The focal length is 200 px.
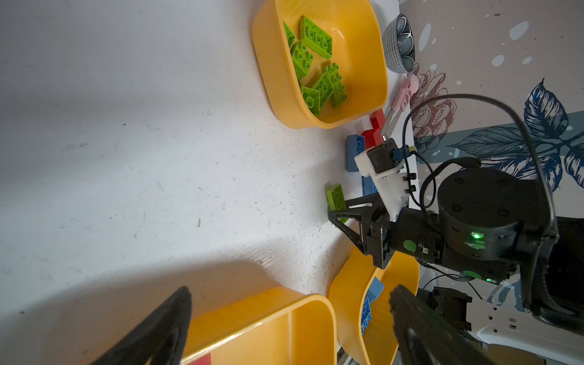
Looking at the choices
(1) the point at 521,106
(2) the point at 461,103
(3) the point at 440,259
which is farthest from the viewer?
(2) the point at 461,103

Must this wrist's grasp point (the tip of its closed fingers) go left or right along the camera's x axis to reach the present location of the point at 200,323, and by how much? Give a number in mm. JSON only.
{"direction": "left", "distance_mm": 82}

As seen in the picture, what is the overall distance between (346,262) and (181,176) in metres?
0.300

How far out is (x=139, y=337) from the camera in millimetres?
65

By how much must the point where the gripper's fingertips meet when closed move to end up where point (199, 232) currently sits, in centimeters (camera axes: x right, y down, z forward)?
(-9.1, 0.0, 11.1)

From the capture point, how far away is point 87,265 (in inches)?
5.97

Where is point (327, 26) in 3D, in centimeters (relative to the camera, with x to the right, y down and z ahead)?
(6.1, -24.0, 34.8)

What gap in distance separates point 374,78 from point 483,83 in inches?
16.11

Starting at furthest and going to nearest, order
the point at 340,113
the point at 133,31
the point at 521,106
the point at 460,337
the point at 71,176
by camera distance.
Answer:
the point at 521,106 > the point at 340,113 > the point at 133,31 > the point at 71,176 > the point at 460,337

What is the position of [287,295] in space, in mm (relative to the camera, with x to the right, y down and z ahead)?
(-4, 122, 230)

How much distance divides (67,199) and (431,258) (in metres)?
0.343

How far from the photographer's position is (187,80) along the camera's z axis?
203mm

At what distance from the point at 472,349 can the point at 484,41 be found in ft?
2.473

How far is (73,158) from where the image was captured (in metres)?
0.149

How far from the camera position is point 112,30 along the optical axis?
0.543 feet

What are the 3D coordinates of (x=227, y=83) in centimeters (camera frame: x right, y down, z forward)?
(-7.2, -9.9, 23.0)

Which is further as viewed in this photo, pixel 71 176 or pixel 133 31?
pixel 133 31

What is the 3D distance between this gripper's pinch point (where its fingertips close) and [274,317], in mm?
110

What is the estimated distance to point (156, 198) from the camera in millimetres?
182

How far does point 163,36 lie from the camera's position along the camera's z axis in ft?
0.623

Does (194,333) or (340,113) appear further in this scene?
(340,113)

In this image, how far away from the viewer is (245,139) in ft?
0.799

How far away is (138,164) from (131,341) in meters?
0.148

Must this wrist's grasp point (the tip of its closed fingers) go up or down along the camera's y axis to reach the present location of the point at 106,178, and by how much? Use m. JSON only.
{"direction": "up", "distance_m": 0.051}

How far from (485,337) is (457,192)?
385 mm

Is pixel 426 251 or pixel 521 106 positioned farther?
pixel 521 106

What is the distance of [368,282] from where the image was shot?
0.299m
